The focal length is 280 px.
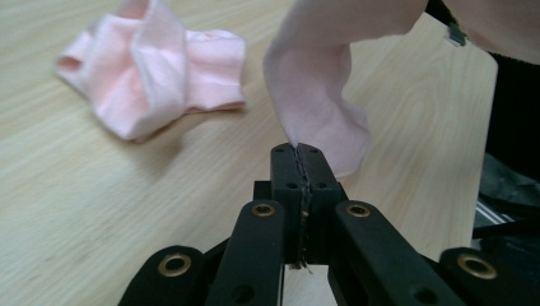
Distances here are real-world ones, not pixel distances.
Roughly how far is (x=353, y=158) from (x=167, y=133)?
0.10 metres

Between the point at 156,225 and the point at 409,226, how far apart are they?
0.13m

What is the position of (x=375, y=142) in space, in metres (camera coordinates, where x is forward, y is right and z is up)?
(0.186, 0.071, 0.007)

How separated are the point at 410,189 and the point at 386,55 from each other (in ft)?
0.47

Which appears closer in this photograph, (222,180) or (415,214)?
(222,180)

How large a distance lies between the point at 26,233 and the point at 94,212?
0.073 feet

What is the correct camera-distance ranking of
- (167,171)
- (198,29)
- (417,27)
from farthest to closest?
(417,27) > (198,29) > (167,171)

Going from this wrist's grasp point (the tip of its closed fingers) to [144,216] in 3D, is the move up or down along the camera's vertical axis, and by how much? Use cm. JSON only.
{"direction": "down", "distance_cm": 1.9}

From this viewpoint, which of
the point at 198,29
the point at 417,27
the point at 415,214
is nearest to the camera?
the point at 415,214

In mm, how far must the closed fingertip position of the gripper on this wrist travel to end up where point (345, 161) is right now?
55

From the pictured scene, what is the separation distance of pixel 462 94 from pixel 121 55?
0.936 feet

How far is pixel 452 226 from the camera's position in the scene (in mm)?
165

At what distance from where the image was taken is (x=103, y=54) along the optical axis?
0.426 feet

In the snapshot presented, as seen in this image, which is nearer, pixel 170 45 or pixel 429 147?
pixel 170 45

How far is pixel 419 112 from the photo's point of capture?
0.727ft

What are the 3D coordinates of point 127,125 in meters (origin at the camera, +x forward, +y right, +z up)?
(0.130, -0.067, 0.013)

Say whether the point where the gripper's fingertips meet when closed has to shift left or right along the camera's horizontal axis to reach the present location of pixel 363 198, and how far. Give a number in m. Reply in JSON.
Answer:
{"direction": "right", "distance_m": 0.043}

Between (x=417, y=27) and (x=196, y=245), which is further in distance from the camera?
(x=417, y=27)

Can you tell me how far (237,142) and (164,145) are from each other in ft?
0.12

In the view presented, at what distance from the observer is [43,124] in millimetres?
126

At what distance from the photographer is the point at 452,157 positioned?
0.20 m

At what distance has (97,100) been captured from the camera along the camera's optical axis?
134 millimetres

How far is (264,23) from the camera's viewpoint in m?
0.23

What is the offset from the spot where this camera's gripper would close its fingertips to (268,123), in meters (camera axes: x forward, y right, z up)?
(0.053, -0.011, 0.026)

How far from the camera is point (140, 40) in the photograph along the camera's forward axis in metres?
0.13

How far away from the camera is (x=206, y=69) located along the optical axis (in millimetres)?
169

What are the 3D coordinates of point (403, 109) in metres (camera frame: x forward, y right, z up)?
(0.217, 0.105, 0.035)
